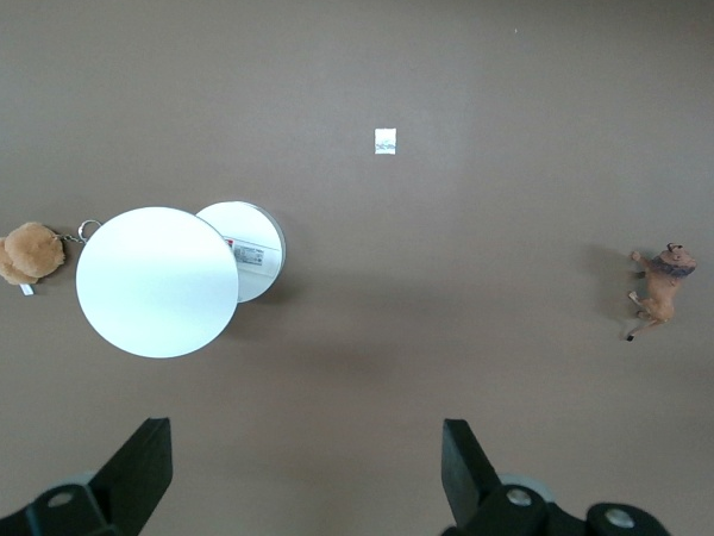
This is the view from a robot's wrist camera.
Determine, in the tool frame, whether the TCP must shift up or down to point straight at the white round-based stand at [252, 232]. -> up
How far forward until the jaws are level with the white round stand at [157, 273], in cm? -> 18.2 cm
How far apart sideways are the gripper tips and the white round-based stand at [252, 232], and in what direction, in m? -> 0.086 m to the left
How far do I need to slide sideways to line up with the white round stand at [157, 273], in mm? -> 123 mm to the left
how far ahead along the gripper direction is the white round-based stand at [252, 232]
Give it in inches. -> 14.5 in
